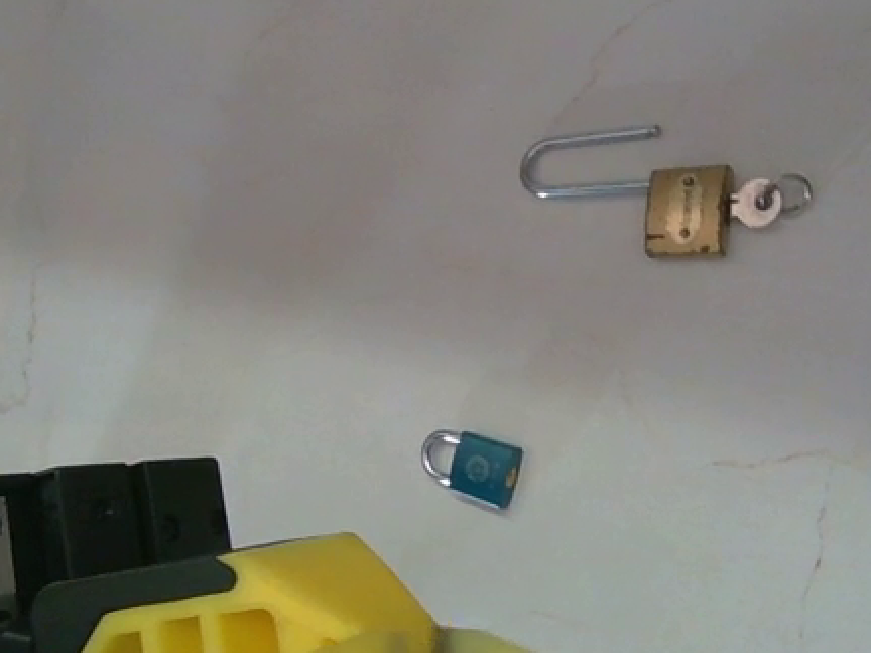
If the brass padlock at x=688, y=210 were pushed straight away from the small blue padlock at x=476, y=470, which way would it move from the camera's view, left or right?
Options: right | left
right
If the brass padlock at x=688, y=210 slides right in the image, does the sideways gap between it and the small blue padlock at x=476, y=470 get smaller?
Options: yes | no
no
